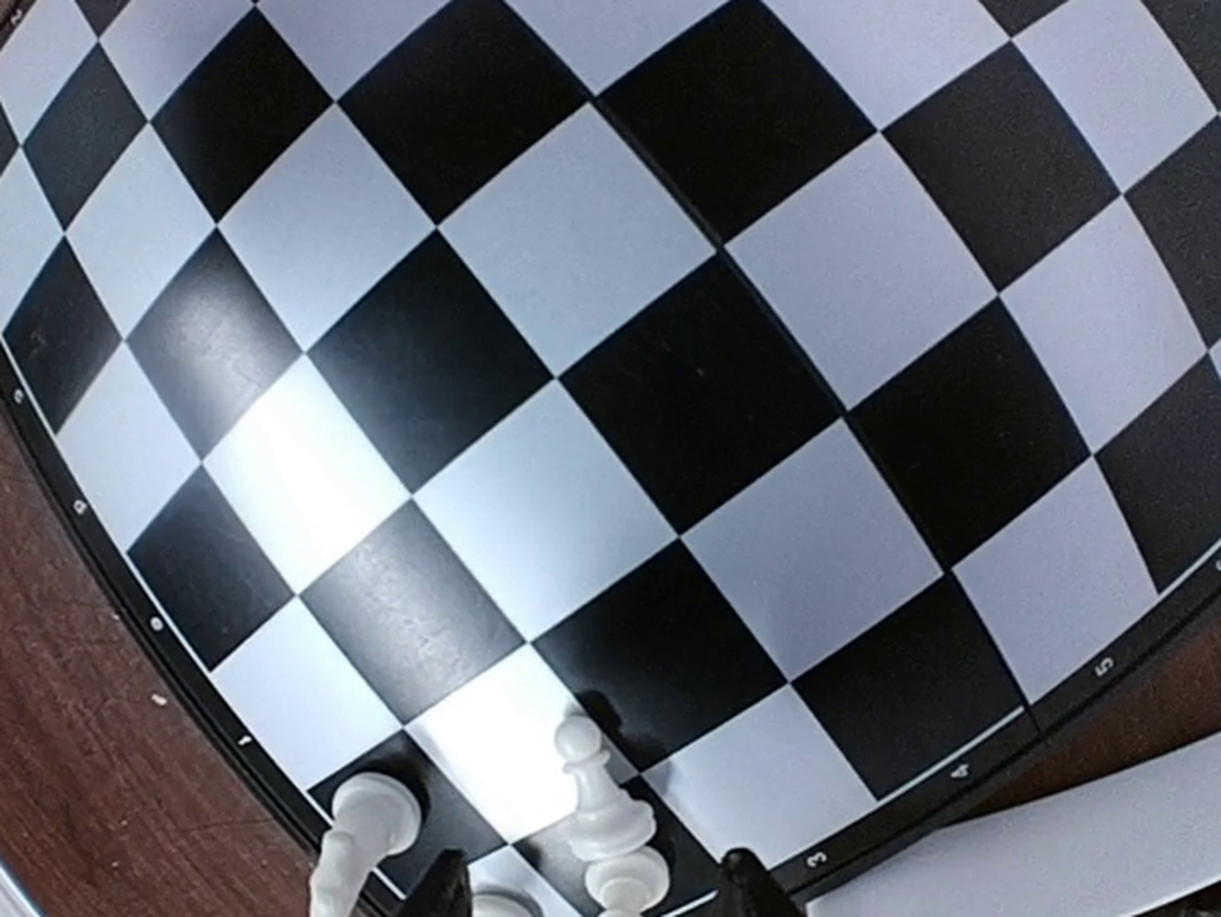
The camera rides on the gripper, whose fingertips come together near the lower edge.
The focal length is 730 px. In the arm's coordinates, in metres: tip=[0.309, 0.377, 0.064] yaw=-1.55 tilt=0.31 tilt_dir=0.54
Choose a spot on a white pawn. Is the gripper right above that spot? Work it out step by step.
White pawn: at (378, 814)
Going straight down, the gripper lands at: (619, 787)
Gap right in the picture ≈ -0.045 m
Gap up in the picture ≈ -0.009 m
Picture right, in the arm's axes = (cos(yaw), sin(yaw)) = (cos(-1.55), sin(-1.55)) = (0.021, -1.000)
Picture up, in the arm's axes = (-sin(yaw), cos(yaw)) = (1.000, 0.021)
Move = gap right × picture right + gap up × picture up = -0.045 × (0.021, -1.000) + (-0.009) × (1.000, 0.021) = (-0.010, 0.045) m
Target = tip + move = (0.309, 0.377) + (-0.010, 0.045) = (0.299, 0.422) m
Length of the move = √((-0.010)² + 0.045²) = 0.046 m
Lined up (within 0.02 m)? 0.046 ≥ 0.02, so no
